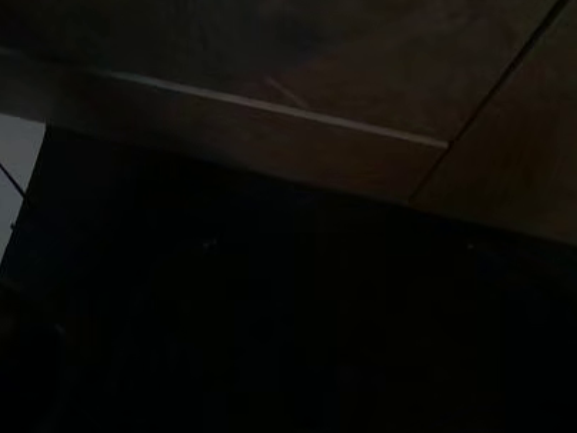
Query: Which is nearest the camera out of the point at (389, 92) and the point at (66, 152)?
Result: point at (389, 92)
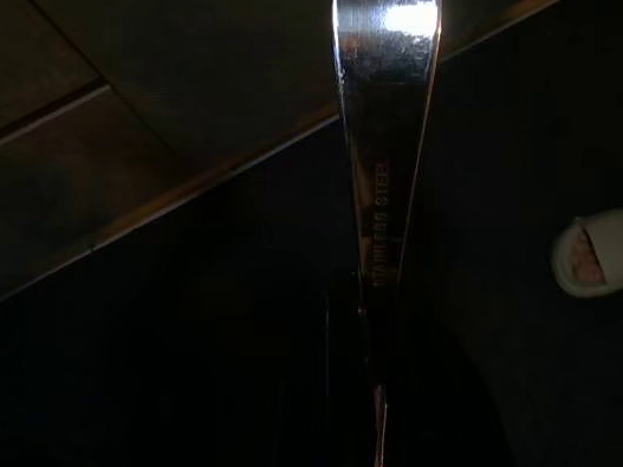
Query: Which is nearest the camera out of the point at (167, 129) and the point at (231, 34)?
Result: point at (231, 34)
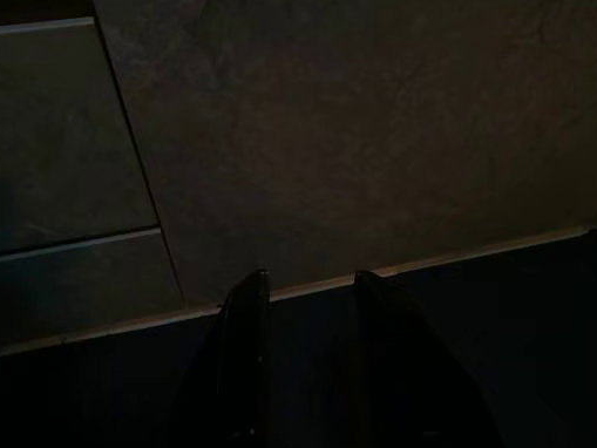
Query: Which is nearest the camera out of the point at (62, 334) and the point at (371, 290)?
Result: point at (371, 290)
